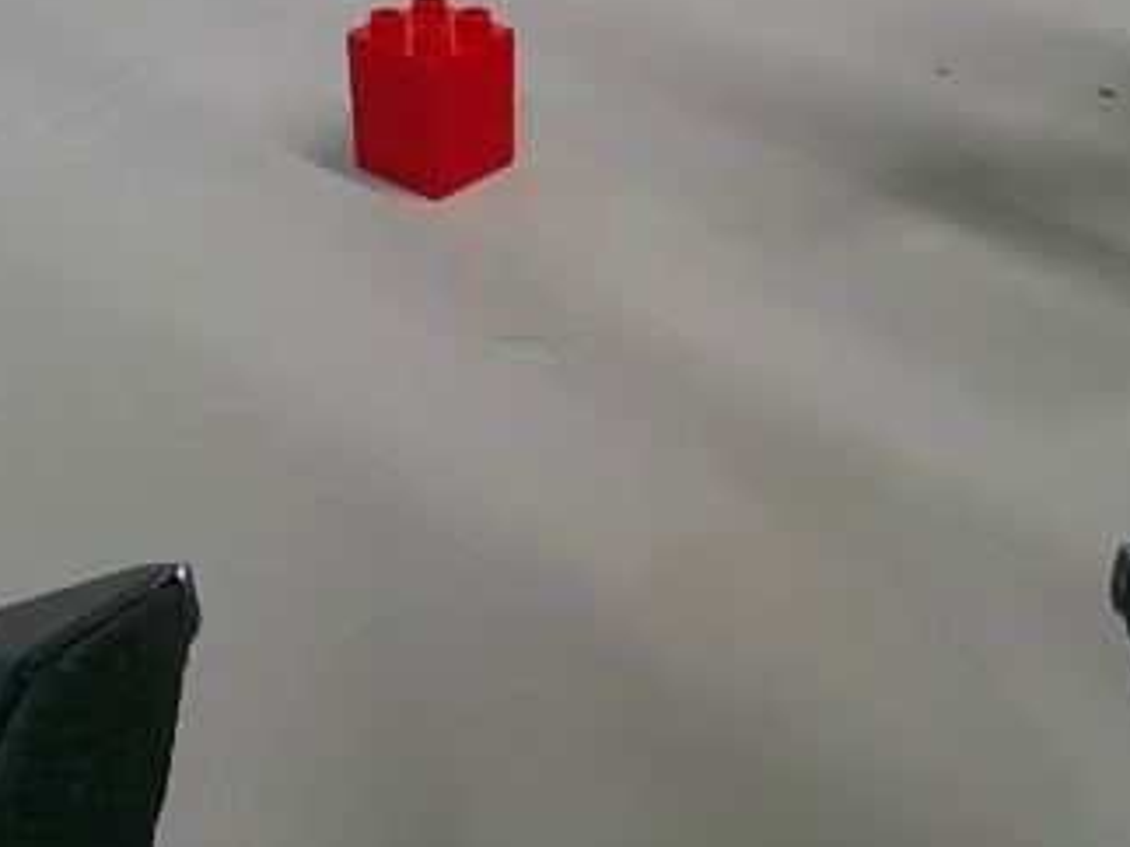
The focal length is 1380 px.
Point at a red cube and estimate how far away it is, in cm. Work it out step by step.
Pixel: (432, 96)
Opposite edges: (351, 94), (516, 94)
Size in the image = 516 − 351 = 165 px
Physical size ≈ 4.1 cm
Depth = focal length × physical size ÷ size in the image = 1380 × 4.1 ÷ 165 = 34.3 cm
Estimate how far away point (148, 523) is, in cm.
24.7
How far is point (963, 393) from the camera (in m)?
0.28
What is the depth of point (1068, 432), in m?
0.28
